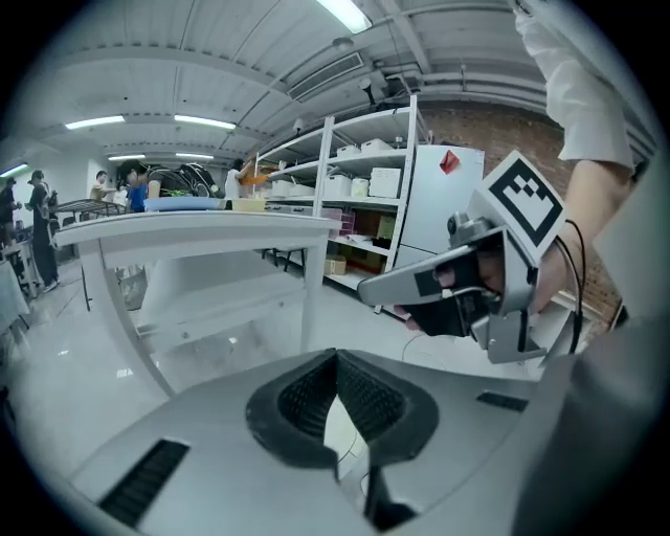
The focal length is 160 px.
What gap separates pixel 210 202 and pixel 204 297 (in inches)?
11.09

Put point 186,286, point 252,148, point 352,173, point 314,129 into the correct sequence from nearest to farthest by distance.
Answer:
point 186,286
point 352,173
point 314,129
point 252,148

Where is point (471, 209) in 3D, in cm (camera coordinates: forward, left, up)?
(11.1, -12.7, 5.5)

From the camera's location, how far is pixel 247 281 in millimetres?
466

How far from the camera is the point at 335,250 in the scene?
7.536 feet

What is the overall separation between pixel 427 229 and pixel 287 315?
1339mm

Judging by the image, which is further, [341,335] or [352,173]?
[352,173]

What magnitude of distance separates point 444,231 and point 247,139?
512.6 cm

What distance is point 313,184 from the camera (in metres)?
2.637

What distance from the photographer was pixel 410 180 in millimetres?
1140

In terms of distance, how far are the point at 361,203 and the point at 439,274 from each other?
1625 mm

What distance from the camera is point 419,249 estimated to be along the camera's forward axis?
1.178 meters

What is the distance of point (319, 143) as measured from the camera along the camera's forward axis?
1.924m

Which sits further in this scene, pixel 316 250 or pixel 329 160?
pixel 329 160

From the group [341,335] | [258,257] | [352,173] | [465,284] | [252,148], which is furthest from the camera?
[252,148]

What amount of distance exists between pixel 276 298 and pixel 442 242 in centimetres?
120.8

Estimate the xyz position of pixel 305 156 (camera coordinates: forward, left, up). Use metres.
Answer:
(2.476, 0.493, 2.056)

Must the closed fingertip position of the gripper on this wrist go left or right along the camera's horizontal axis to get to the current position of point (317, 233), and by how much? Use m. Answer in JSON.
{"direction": "left", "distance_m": 0.048}

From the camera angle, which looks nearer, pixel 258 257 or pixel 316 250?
pixel 316 250

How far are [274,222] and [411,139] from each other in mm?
1399

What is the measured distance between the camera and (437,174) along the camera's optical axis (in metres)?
0.971

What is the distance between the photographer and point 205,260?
22.57 inches

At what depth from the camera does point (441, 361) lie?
926 millimetres

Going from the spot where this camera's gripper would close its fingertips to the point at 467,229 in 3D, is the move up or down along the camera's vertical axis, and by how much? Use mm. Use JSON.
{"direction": "up", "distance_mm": 86}

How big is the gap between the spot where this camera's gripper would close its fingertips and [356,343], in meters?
1.114

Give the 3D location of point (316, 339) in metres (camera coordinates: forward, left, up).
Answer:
(1.080, 0.113, -0.506)

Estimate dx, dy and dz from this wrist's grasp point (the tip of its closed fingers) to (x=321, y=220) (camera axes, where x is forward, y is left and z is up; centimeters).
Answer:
(27.1, 3.4, 17.6)
